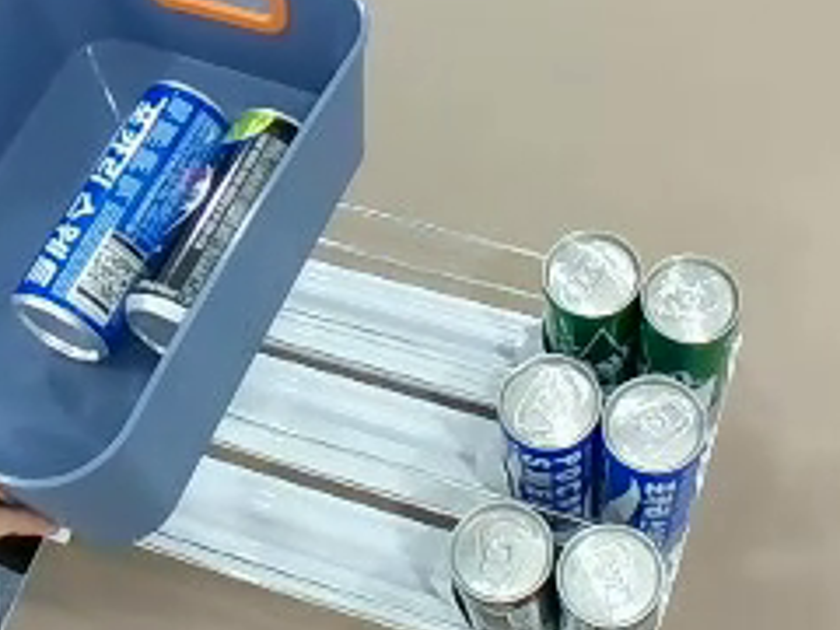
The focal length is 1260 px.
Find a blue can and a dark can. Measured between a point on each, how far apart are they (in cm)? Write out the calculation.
Blue can: pixel (145, 187), depth ≈ 56.1 cm
Dark can: pixel (253, 152), depth ≈ 58.4 cm
Offset across the image ≈ 5.1 cm
Depth offset = 58.4 − 56.1 = 2.3 cm
Straight-line distance = √(offset across the image² + depth offset²) = √(5.1² + 2.3²) = 5.6 cm
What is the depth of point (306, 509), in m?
0.756
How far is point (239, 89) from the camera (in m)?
0.646
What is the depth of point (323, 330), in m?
0.806
